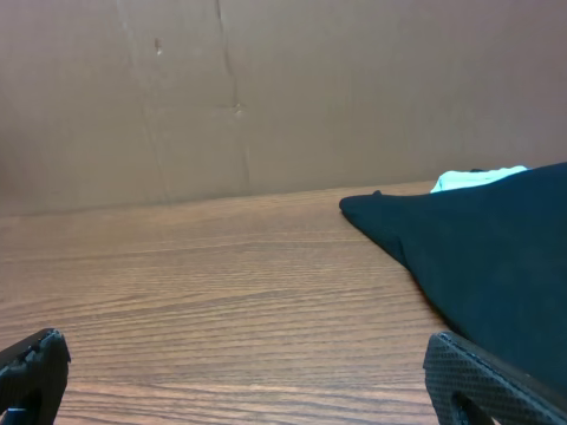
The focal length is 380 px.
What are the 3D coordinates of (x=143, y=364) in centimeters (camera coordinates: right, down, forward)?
(-12.7, 13.7, 33.5)

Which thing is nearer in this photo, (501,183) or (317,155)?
(501,183)

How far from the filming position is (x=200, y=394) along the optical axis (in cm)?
30.3

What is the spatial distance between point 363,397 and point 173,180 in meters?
0.48

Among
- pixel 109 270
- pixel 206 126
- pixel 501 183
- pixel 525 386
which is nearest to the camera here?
pixel 525 386

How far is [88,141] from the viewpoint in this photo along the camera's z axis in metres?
0.61

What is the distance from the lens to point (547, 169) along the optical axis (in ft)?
1.80

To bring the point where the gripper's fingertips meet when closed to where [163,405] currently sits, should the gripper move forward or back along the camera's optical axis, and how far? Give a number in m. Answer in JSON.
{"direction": "forward", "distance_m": 0.201}

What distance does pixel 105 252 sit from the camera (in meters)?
0.53

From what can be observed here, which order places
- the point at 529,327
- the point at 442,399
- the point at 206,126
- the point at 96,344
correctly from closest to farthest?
the point at 442,399 < the point at 529,327 < the point at 96,344 < the point at 206,126

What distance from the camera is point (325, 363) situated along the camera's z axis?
32.2 centimetres

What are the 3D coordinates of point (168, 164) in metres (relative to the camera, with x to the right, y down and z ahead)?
(-0.196, -0.081, 0.634)

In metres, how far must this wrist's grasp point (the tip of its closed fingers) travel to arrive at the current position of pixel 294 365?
0.25

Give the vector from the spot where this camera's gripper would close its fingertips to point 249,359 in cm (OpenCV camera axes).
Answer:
(-2.0, 9.3, 23.7)

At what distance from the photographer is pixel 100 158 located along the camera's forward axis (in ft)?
2.07

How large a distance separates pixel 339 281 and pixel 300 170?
26.3 cm

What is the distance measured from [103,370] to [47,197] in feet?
1.53

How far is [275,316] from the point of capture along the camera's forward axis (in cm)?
37.7

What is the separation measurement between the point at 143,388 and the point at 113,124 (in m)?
0.44

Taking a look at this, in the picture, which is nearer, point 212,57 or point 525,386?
point 525,386

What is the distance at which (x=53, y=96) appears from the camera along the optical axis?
581 mm

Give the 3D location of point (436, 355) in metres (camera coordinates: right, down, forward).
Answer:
(0.036, 0.034, 0.094)

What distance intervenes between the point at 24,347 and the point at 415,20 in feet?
1.94

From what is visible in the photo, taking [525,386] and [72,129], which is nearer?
[525,386]

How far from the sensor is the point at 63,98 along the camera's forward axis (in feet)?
1.91

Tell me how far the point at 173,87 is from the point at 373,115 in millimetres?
309

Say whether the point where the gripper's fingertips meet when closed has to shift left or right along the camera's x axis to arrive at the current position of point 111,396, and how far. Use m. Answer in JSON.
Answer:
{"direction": "left", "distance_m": 0.134}
